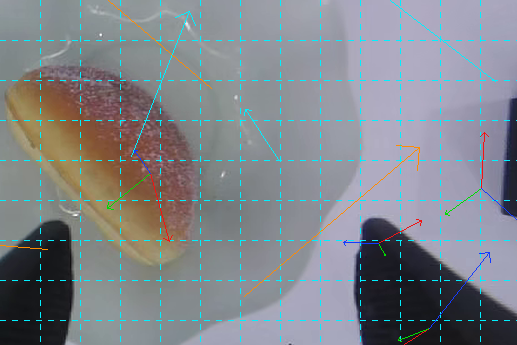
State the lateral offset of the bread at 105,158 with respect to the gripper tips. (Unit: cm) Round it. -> left by 5 cm
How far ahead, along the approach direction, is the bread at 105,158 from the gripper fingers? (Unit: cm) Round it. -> 12 cm
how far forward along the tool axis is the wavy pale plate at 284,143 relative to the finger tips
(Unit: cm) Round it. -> 18 cm
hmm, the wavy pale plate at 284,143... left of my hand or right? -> right
